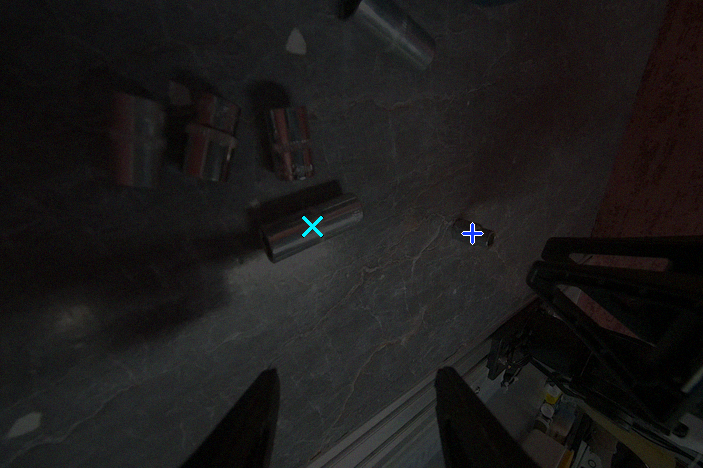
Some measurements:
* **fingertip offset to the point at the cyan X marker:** 2.0 centimeters left, then 3.8 centimeters up, then 4.2 centimeters forward
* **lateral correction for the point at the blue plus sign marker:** 8.9 centimeters right
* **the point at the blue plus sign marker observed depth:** 20.1 centimeters
